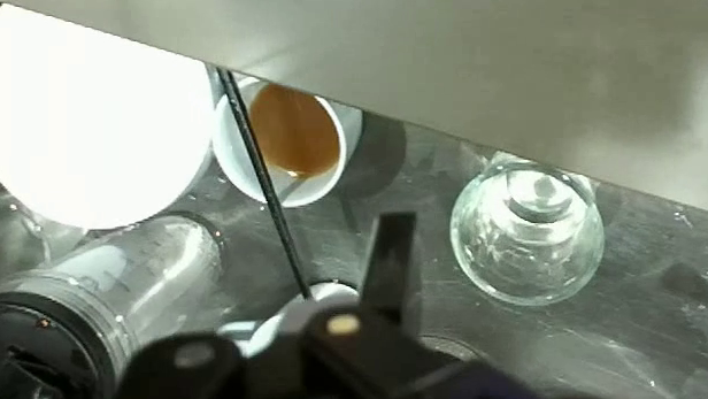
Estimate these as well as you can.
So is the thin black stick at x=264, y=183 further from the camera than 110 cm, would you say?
no

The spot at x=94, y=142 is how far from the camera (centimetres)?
59 cm

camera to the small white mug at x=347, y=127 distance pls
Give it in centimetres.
55 cm

